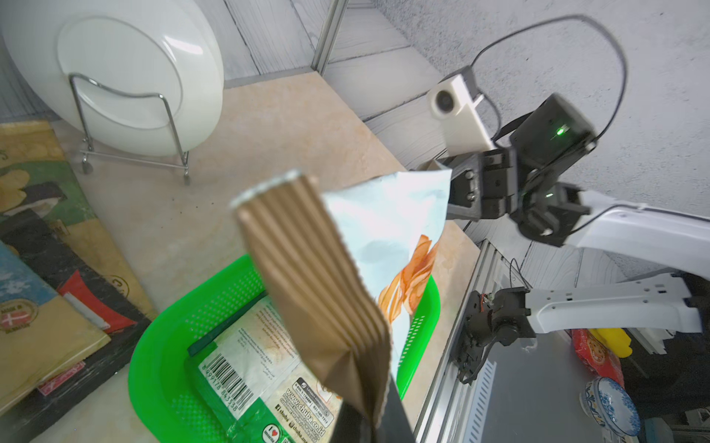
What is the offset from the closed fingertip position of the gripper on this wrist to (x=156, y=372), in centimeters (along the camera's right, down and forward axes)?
(-19.3, 7.0, 13.6)

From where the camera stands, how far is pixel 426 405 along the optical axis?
445 millimetres

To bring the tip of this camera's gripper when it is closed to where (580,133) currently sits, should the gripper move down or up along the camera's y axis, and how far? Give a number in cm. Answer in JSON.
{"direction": "up", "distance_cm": 14.6}

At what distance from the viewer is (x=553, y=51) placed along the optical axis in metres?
0.496

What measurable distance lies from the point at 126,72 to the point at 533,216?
50.5 cm

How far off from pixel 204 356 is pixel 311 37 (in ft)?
2.405

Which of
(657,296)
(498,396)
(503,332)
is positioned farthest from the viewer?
(498,396)

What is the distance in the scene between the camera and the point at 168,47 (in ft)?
0.969

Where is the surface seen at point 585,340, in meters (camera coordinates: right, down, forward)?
(0.657, 0.294, 0.733)

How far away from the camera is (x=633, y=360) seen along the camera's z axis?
1.069 meters

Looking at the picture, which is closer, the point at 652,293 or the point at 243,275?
the point at 243,275

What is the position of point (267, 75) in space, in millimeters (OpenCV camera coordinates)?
(-239, -370, 616)

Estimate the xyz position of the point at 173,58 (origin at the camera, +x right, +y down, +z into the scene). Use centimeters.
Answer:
(-23.0, -20.0, 30.1)

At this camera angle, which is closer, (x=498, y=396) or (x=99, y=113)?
(x=99, y=113)

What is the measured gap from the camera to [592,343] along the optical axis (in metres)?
0.744

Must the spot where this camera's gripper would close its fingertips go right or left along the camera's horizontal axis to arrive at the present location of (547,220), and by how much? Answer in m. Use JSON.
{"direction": "right", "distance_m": 0.230}

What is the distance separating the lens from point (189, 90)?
12.82 inches

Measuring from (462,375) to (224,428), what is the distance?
0.421 m

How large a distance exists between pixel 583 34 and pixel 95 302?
2.784 ft

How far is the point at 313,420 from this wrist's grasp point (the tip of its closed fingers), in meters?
0.259

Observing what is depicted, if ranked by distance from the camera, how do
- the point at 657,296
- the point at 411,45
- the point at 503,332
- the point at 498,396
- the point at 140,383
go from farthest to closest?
the point at 411,45 → the point at 498,396 → the point at 503,332 → the point at 657,296 → the point at 140,383

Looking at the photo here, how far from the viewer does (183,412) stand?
237mm

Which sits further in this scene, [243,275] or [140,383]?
[243,275]

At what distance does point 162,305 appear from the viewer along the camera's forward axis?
321 millimetres

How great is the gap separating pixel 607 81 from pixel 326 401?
71.7 cm

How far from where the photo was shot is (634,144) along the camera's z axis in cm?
50.0

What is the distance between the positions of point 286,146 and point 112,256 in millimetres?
344
